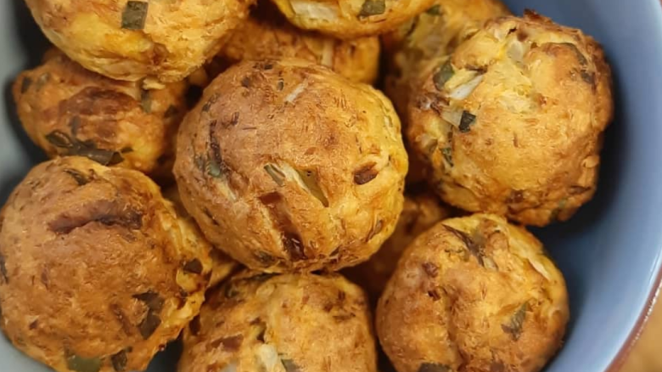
**From the golden brown fritter at pixel (291, 166), how far is point (524, 203)?
[a] 5 cm [b] 3 cm**
[a]

**Could you tell me how far apart point (210, 163) and point (563, 201) really are?
[a] 14 cm [b] 7 cm**
[b]

**Give me the depth of point (524, 203).
[a] 3 cm [b] 23 cm [c] 6 cm [d] 11 cm**
[b]

**Can you tell how far the golden brown fritter at pixel (291, 166) is from the camera?
[a] 15 cm [b] 31 cm [c] 44 cm [d] 21 cm**
[d]

